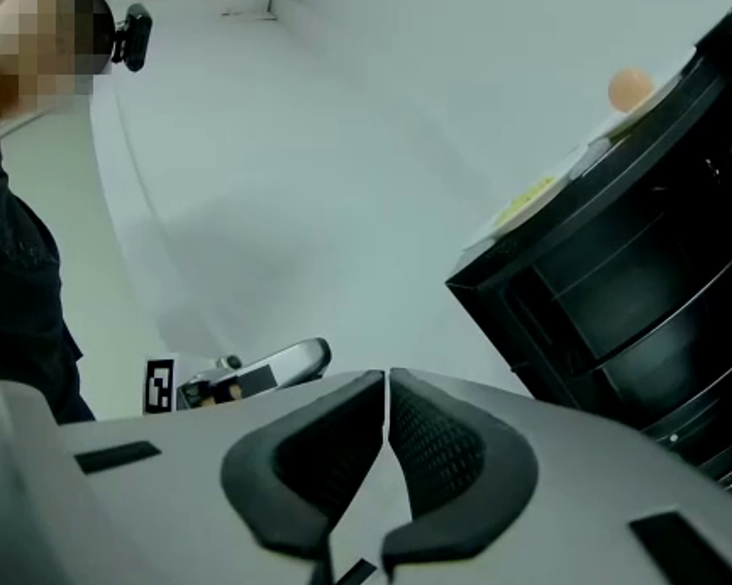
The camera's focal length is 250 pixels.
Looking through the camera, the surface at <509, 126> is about 64.0 centimeters away.
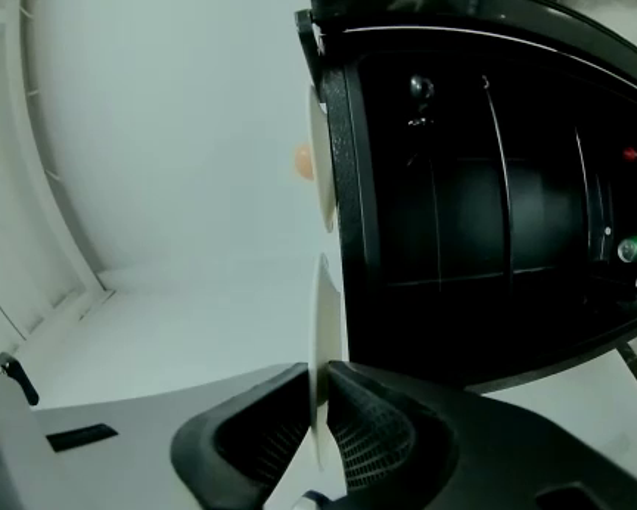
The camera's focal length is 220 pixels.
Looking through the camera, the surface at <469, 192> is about 42.2 centimeters away.
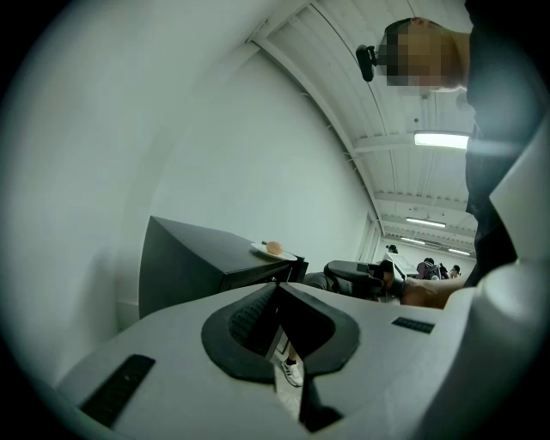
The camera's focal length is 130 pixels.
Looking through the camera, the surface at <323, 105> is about 128.4 centimeters away.
